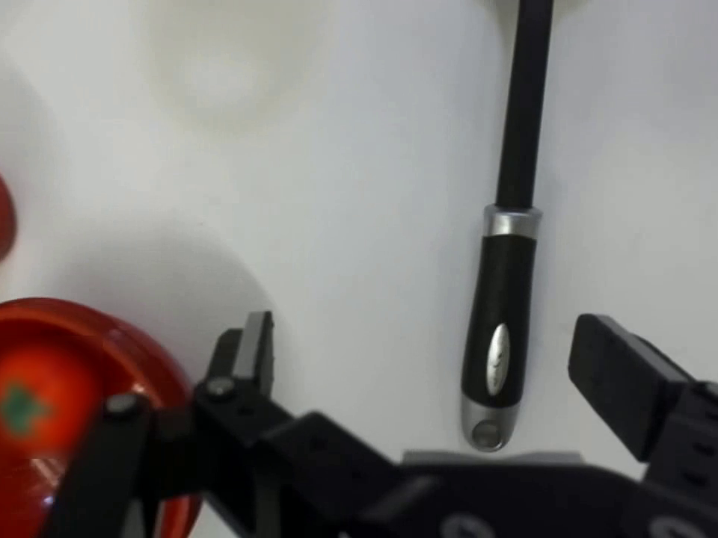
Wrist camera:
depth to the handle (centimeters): 25.8
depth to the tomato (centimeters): 28.6
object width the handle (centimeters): 2.7
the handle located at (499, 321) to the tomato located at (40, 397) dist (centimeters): 23.5
